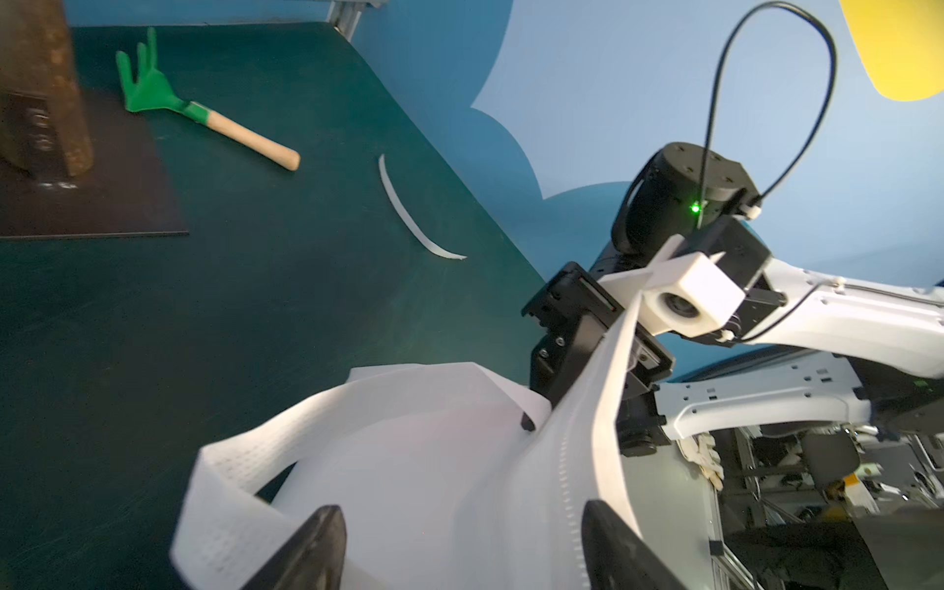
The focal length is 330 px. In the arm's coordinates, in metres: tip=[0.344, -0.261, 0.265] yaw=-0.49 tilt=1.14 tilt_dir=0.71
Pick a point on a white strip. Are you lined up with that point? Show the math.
White strip: at (421, 236)
Going straight down, the gripper lands at: (277, 522)
Gap right in the picture ≈ 0.102 m
Gap up in the picture ≈ 0.339 m
Picture right, in the arm's axes = (cos(yaw), sin(yaw)) = (cos(-0.49), sin(-0.49)) = (0.882, -0.471)
Picture up, in the arm's axes = (-sin(yaw), cos(yaw)) = (0.471, 0.882)
Move = gap right × picture right + gap up × picture up = 0.102 × (0.882, -0.471) + 0.339 × (0.471, 0.882) = (0.250, 0.251) m
New position = tip + move = (0.344, -0.261) + (0.250, 0.251) = (0.594, -0.010) m
Length of the move = √(0.250² + 0.251²) = 0.354 m
Lined up (within 0.02 m)? 0.354 ≥ 0.02, so no
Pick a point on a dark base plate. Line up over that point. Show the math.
Dark base plate: at (103, 205)
Going straight down, the gripper lands at: (277, 522)
Gap right in the picture ≈ -0.184 m
Gap up in the picture ≈ 0.205 m
Picture right, in the arm's axes = (cos(yaw), sin(yaw)) = (cos(-0.49), sin(-0.49)) = (0.882, -0.471)
Picture up, in the arm's axes = (-sin(yaw), cos(yaw)) = (0.471, 0.882)
Move = gap right × picture right + gap up × picture up = -0.184 × (0.882, -0.471) + 0.205 × (0.471, 0.882) = (-0.066, 0.267) m
New position = tip + move = (0.344, -0.261) + (-0.066, 0.267) = (0.278, 0.006) m
Length of the move = √((-0.066)² + 0.267²) = 0.275 m
Already lined up (within 0.02 m)? 0.275 ≥ 0.02, so no
